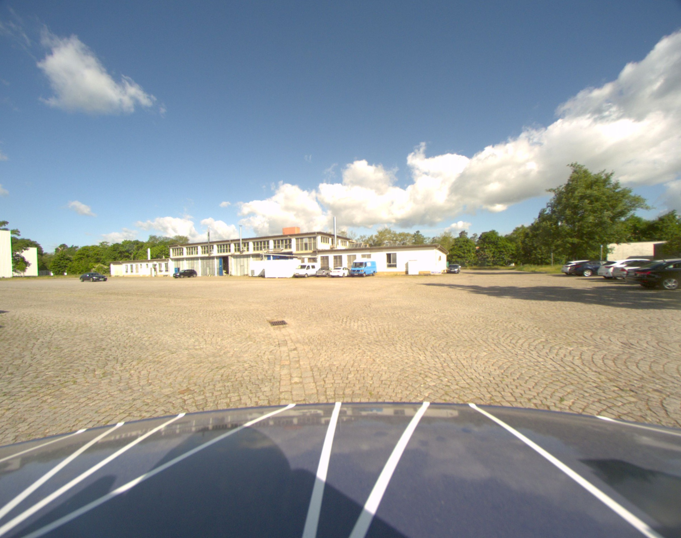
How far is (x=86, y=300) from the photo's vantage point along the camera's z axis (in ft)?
51.9

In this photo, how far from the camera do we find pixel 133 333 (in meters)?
6.82

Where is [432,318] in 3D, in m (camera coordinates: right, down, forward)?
(2.59, 1.40, 7.36)

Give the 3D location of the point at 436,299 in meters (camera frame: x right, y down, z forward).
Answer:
(4.24, 1.36, 11.56)

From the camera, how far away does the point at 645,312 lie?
774cm

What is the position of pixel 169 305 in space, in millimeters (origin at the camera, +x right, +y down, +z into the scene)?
(-8539, 1806, 12852)

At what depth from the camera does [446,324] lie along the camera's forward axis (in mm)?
6566

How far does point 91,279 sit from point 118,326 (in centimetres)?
4449

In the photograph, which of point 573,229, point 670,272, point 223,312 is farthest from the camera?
point 573,229

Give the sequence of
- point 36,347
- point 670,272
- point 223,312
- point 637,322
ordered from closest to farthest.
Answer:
point 36,347 → point 637,322 → point 223,312 → point 670,272

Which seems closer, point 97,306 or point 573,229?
point 97,306

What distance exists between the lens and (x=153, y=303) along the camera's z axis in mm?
13737

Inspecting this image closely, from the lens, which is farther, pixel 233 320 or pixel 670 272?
pixel 670 272

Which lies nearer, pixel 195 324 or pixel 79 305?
pixel 195 324

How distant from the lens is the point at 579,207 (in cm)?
2845

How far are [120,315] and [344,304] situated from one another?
8516mm

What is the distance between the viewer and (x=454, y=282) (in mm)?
22619

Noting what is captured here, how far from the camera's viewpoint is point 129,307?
12348 mm

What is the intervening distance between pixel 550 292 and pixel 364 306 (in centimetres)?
1116

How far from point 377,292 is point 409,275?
20372mm

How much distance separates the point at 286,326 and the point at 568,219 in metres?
35.3

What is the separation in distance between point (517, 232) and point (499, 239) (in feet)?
15.0

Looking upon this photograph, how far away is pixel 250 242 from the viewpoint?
50.8m
